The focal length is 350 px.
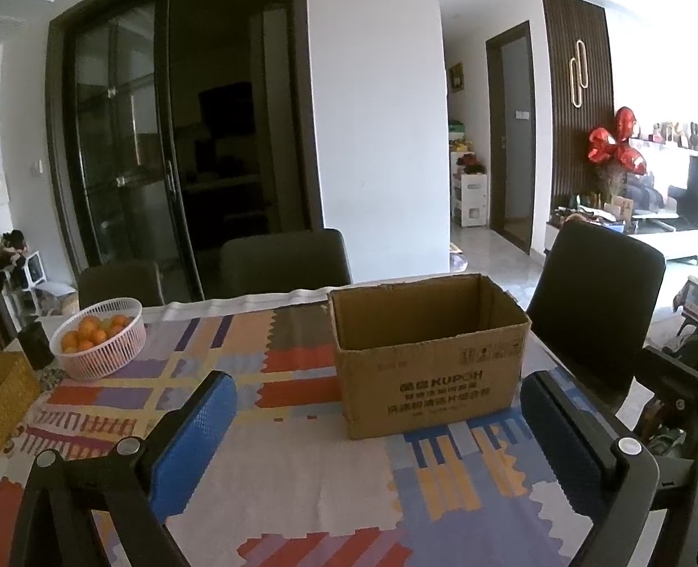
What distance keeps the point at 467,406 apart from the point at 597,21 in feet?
10.335

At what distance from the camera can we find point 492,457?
36.3 cm

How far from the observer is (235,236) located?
178.7 cm

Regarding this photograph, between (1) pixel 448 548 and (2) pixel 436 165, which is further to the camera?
(2) pixel 436 165

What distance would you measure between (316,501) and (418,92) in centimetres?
152.1

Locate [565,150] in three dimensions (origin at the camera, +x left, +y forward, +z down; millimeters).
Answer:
(-1642, 2128, -1022)

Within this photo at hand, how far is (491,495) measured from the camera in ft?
1.026

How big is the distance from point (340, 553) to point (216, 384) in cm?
29.8

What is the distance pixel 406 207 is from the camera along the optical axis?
155.9cm

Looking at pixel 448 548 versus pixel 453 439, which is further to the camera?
pixel 453 439

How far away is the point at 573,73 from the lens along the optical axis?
6.011 ft

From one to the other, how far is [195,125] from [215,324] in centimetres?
128.0

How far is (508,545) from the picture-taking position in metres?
0.249

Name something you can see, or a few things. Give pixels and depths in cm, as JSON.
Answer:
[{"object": "colourful patchwork-patterned tablecloth", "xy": [326, 483], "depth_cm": 36.4}, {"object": "open-topped brown corrugated cardboard box", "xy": [427, 370], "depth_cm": 37.5}]

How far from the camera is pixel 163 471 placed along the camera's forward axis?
69 millimetres

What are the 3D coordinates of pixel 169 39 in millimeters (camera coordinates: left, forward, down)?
(965, 1277, -1240)

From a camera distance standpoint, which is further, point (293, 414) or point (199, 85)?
point (199, 85)

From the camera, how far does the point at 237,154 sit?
162.7 centimetres
